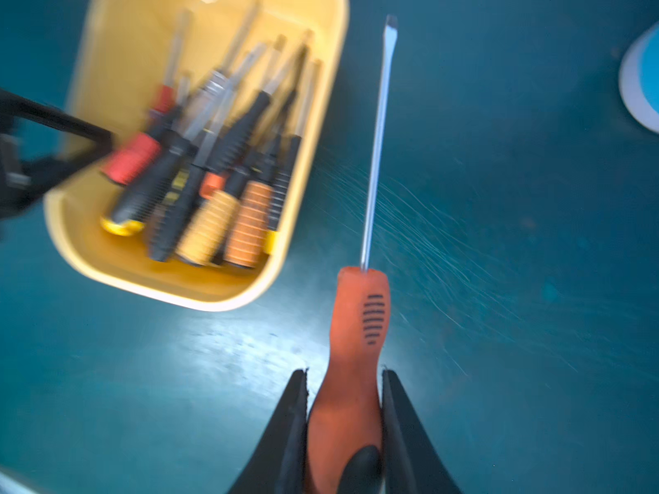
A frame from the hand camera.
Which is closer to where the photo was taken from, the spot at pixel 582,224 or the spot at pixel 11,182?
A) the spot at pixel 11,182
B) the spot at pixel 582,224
A
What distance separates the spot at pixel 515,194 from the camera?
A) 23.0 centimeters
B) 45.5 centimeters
A
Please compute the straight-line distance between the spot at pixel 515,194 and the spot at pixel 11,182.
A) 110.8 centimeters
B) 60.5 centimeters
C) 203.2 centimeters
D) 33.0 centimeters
D
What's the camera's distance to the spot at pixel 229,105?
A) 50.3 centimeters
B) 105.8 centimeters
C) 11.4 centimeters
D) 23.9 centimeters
D
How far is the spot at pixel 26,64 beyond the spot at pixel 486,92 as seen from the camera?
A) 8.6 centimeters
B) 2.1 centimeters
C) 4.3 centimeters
C
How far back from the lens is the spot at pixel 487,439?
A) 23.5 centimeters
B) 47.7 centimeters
A
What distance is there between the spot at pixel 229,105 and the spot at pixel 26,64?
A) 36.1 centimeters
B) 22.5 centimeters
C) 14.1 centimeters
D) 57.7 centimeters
B
